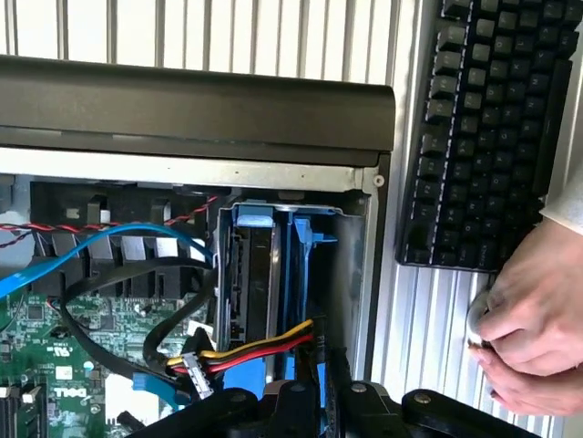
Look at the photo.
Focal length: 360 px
Question: Measured from the camera, is the green motherboard near 100,318 farther than the blue-railed disk near 259,282? Reply YES or NO.
Answer: YES

Question: In this image, which is closer: the point at 15,370 or the point at 52,252?
Answer: The point at 52,252

Question: How far would I have to move to get from the green motherboard near 100,318 to the blue-railed disk near 259,282 in a straight line?
Answer: 8.0 inches

Question: Judging from the image, how far is the point at 500,244 from the point at 120,196?
Answer: 12.1 inches

Question: Give me the depth of the point at 350,249.
Answer: 8.1 inches

Question: I need to know: is the point at 303,192 over 3 inches from the camera? Reply YES or NO.
Answer: YES

Question: Find the distance between the point at 120,196 and the camera.
Answer: 8.4 inches

Question: Give the depth of the point at 500,244 relative to the camera.
Answer: 12.4 inches

